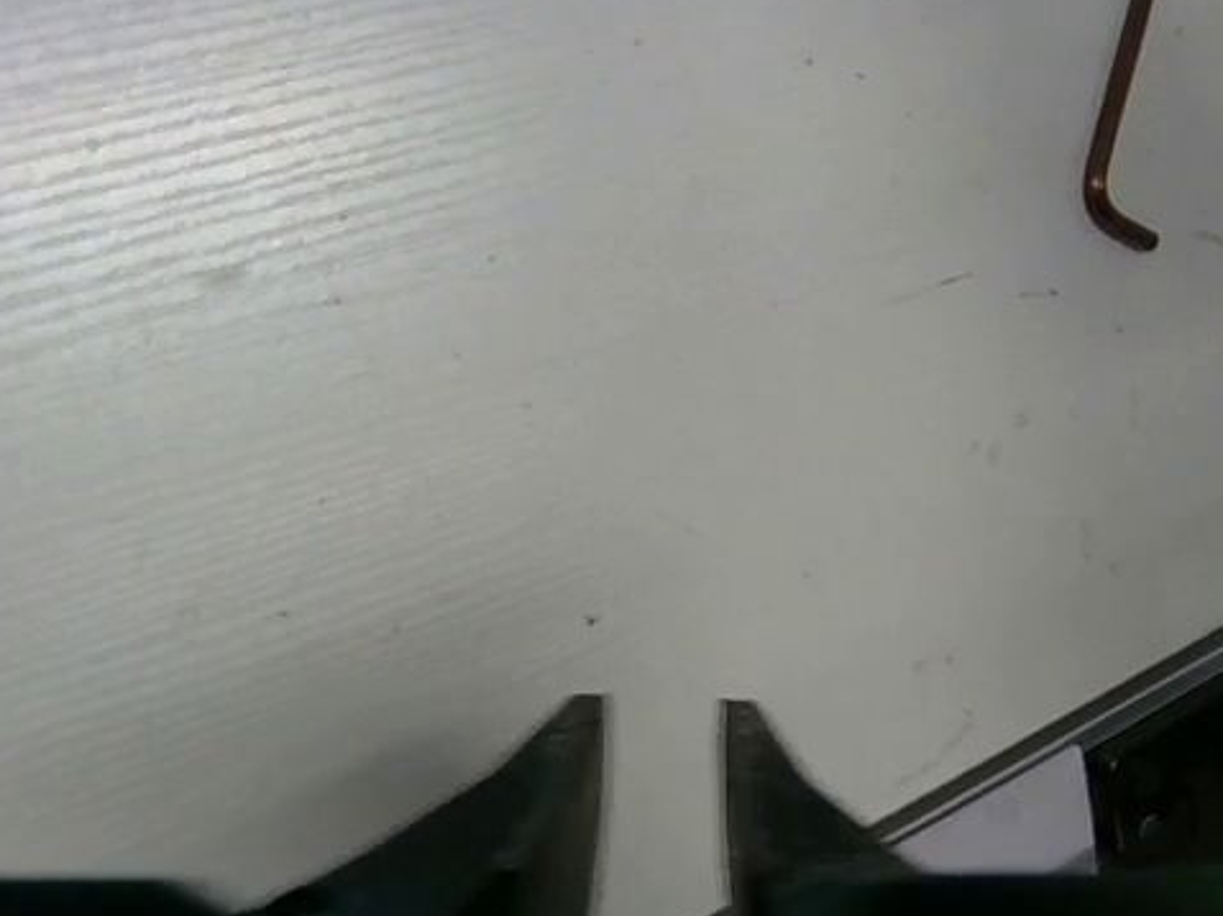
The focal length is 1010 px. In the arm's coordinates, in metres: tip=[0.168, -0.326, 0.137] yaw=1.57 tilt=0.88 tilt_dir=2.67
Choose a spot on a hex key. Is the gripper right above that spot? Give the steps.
Hex key: pixel (1116, 226)
Spot straight below the gripper: (450, 619)
Error right in the picture ≈ 0.215 m
Error up in the picture ≈ 0.117 m
Picture right, in the arm's axes = (cos(yaw), sin(yaw)) = (cos(1.57), sin(1.57)) = (0.001, 1.000)
Picture up, in the arm's axes = (-sin(yaw), cos(yaw)) = (-1.000, 0.001)
Move = error right · picture right + error up · picture up = 0.215 · (0.001, 1.000) + 0.117 · (-1.000, 0.001) = (-0.117, 0.215) m
Target = tip + move = (0.168, -0.326) + (-0.117, 0.215) = (0.051, -0.111) m
Length of the move = √((-0.117)² + 0.215²) = 0.245 m
Lined up (within 0.02 m)? 0.245 ≥ 0.02, so no
